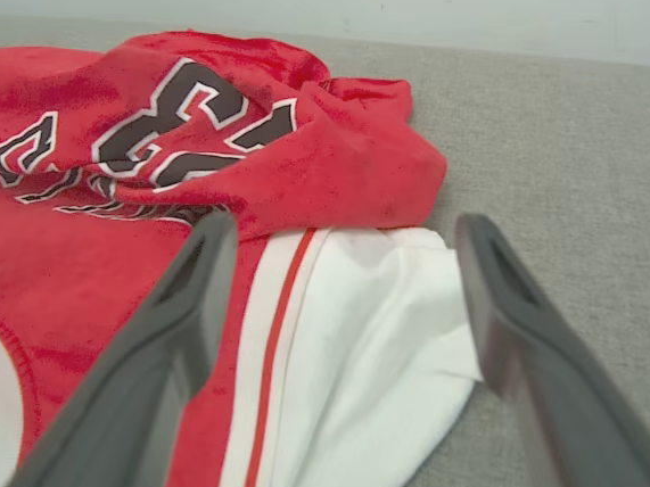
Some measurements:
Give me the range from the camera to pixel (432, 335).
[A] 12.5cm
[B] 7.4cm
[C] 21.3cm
C

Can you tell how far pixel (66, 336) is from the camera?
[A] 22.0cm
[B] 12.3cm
A

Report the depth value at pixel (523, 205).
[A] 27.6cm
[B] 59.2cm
A

